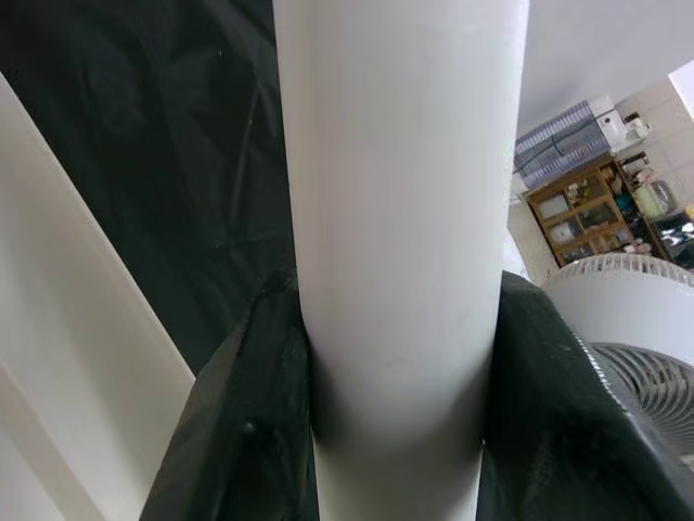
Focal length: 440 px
Compare pixel (12, 367) with pixel (350, 231): which one is closer to the camera?

Pixel (350, 231) sits closer.

Guess how far pixel (355, 290) is from the lens. I need it in cm.

Looks like 6.0 centimeters.

How far from the camera would you say pixel (63, 170) is? I need it in cm.

18.8 centimeters or so.

Depth reading at pixel (336, 415)? I need it in cm.

I'd say 7.0 centimeters.

What depth would a depth sensor at the camera report for pixel (121, 375)? I need it in cm.

16.9 centimeters or so.

